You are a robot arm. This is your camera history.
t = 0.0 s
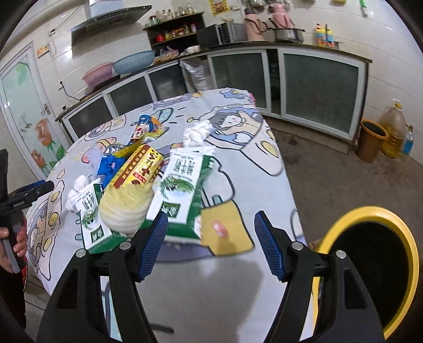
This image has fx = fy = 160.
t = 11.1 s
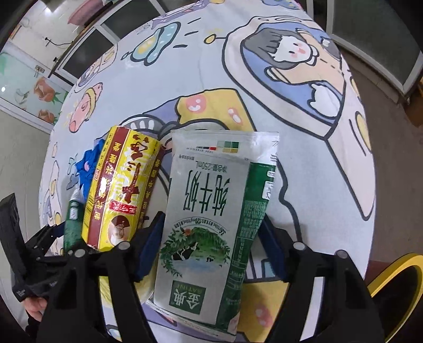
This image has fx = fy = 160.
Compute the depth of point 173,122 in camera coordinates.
6.5 inches
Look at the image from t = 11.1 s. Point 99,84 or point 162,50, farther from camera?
Point 99,84
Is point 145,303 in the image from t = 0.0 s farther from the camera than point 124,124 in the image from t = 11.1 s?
No
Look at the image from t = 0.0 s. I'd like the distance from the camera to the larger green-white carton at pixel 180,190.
8.9 inches
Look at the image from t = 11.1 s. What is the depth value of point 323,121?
4.4 inches
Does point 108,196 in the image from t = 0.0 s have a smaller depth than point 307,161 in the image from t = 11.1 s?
No
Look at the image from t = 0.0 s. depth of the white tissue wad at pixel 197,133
12.1 inches
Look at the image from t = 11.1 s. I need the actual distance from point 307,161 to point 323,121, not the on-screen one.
1.7 inches
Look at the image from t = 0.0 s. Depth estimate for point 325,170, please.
34.4 inches
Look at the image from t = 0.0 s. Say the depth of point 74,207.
8.9 inches
